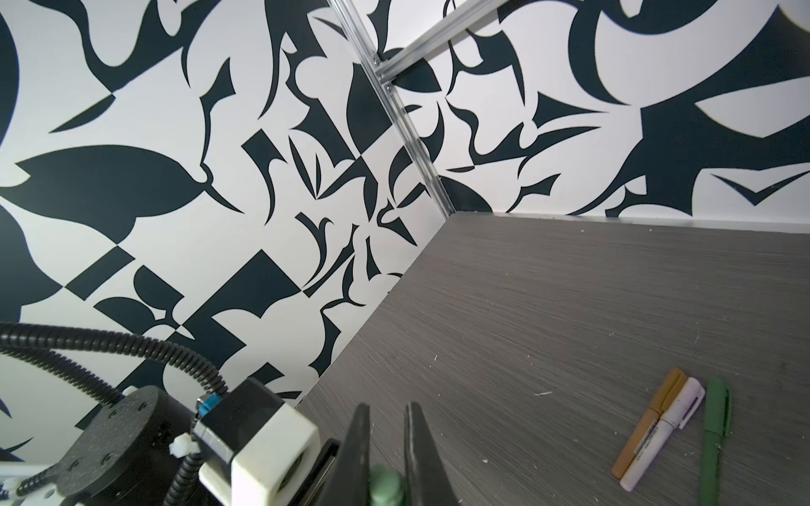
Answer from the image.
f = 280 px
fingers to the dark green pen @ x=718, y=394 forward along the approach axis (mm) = 138
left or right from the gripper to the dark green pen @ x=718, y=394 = right
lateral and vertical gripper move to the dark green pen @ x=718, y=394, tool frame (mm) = 349 to the right, 166 down
